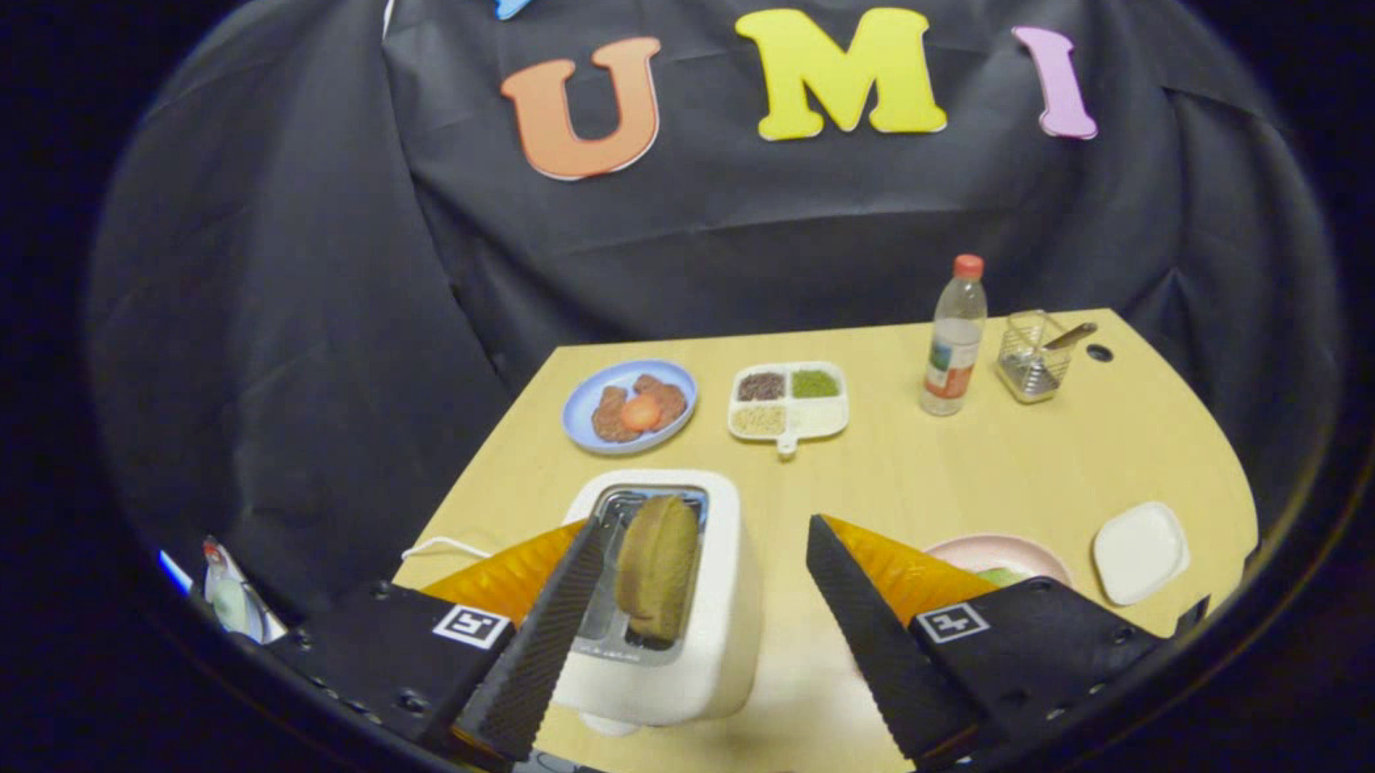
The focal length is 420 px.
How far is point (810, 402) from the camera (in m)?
0.547
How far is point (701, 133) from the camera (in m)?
0.689
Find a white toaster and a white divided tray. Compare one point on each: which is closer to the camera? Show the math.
White toaster: pixel (707, 646), depth ~ 15.9 cm
White divided tray: pixel (829, 419), depth ~ 51.2 cm
Comparison: 15.9 < 51.2
Answer: white toaster
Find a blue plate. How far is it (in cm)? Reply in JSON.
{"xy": [587, 389], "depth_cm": 64.9}
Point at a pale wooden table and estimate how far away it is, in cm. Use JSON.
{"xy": [917, 474], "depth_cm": 41.7}
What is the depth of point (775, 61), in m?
0.604
